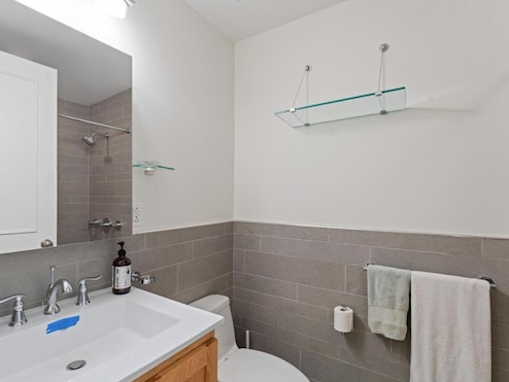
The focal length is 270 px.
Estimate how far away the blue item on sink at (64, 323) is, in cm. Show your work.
Edge pixels: (45, 328), (79, 320)
Real size: about 12.7 cm
Size in pixels = sqrt((79 - 45)^2 + (328 - 320)^2) = 35 px
Depth = focal length * real size / size in pixels = 270 * 12.7 / 35 = 98.0 cm
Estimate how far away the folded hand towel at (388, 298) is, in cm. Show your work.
Edge pixels: (388, 266), (385, 337)
Real size: about 36.6 cm
Size in pixels = sqrt((388 - 385)^2 + (337 - 266)^2) = 71 px
Depth = focal length * real size / size in pixels = 270 * 36.6 / 71 = 139.2 cm
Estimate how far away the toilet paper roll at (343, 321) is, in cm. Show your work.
Edge pixels: (343, 306), (343, 333)
Real size: about 15.2 cm
Size in pixels = 333 - 306 = 27 px
Depth = focal length * real size / size in pixels = 270 * 15.2 / 27 = 152.0 cm
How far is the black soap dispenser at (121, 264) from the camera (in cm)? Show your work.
Edge pixels: (121, 241), (122, 294)
Real size: about 23.8 cm
Size in pixels = sqrt((122 - 121)^2 + (294 - 241)^2) = 53 px
Depth = focal length * real size / size in pixels = 270 * 23.8 / 53 = 121.2 cm
